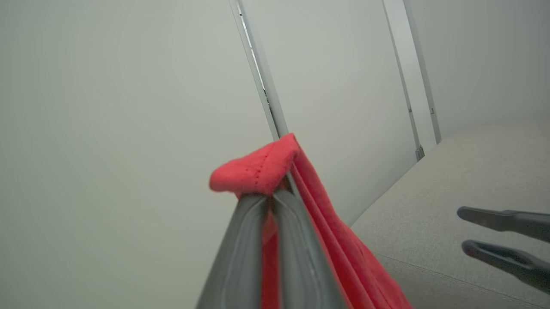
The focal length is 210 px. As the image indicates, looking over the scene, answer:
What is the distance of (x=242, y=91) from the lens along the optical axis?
0.702 m

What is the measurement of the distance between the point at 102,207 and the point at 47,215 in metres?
0.098

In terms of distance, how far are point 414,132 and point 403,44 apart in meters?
0.589

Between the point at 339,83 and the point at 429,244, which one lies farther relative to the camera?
the point at 339,83

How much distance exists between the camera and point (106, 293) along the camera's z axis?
457 millimetres

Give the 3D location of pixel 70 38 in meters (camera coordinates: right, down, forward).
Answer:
(-0.468, -0.250, 0.449)

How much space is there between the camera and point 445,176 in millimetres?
635

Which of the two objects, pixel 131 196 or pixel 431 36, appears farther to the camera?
pixel 431 36

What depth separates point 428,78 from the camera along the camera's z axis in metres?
1.157

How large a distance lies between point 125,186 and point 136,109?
7.54 inches

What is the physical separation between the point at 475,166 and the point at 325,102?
1.846ft

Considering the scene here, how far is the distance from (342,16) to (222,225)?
1090 millimetres

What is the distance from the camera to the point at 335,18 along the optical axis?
0.996 meters

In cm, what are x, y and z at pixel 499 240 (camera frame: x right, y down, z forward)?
(41.0, 17.1, 35.9)

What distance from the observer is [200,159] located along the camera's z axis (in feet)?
1.991

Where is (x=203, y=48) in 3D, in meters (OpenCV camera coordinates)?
(-0.217, -0.302, 0.630)

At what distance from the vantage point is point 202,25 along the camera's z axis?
63.0cm

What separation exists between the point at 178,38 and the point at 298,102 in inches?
18.39

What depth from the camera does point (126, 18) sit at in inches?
20.27

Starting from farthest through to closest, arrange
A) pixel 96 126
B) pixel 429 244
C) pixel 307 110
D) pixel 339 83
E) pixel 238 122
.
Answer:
pixel 339 83, pixel 307 110, pixel 238 122, pixel 96 126, pixel 429 244

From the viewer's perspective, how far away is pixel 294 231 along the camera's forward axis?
0.213ft

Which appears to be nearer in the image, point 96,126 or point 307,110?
point 96,126

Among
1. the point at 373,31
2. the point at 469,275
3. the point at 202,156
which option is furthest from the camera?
the point at 373,31
